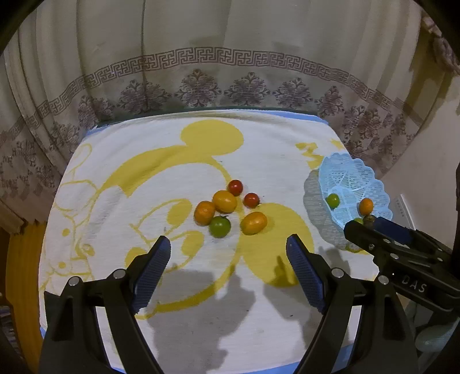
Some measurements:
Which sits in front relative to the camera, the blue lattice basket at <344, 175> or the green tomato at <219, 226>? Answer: The green tomato.
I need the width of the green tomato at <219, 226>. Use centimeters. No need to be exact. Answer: 3 centimeters.
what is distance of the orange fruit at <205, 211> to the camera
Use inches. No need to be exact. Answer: 11 inches.
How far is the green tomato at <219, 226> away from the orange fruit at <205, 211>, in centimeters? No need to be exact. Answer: 3 centimeters.
